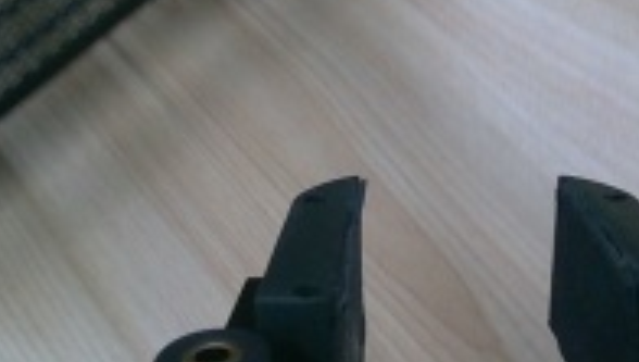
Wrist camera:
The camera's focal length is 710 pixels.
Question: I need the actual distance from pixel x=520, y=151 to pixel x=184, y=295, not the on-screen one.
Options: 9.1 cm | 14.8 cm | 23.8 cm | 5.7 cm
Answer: 9.1 cm

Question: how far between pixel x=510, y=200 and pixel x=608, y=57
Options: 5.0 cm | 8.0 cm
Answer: 5.0 cm

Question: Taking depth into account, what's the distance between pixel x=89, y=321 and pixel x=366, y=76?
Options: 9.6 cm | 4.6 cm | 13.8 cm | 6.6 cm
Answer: 9.6 cm

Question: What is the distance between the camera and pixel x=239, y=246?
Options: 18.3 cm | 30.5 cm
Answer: 18.3 cm

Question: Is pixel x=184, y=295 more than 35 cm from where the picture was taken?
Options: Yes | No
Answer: No

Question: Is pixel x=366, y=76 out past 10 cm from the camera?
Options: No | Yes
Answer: Yes

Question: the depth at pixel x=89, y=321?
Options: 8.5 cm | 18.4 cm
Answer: 18.4 cm

